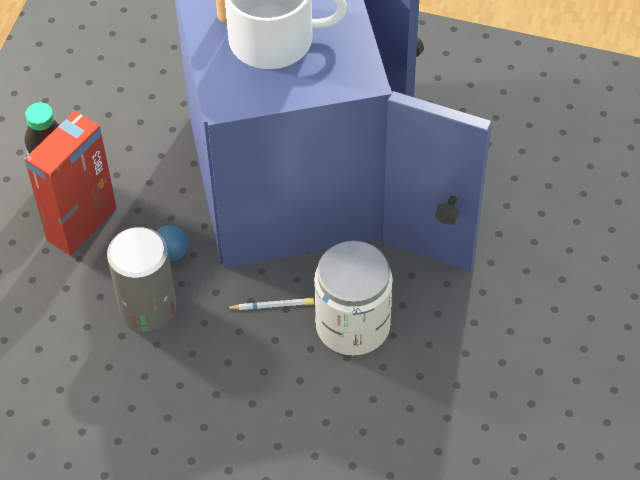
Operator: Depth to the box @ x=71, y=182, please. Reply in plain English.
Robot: Its depth is about 183 cm.
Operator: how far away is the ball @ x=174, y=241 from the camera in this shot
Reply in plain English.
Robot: Somewhere near 188 cm.
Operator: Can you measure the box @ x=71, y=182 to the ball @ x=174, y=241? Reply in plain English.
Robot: 14 cm or so.
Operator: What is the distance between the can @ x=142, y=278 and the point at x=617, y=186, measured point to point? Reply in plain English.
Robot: They're about 60 cm apart.
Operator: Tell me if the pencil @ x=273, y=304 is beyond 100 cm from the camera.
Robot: Yes.
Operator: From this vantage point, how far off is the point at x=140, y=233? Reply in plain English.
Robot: I'd say 179 cm.
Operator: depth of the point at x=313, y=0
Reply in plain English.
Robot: Around 178 cm.
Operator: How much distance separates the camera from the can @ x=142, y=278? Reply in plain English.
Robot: The depth is 176 cm.
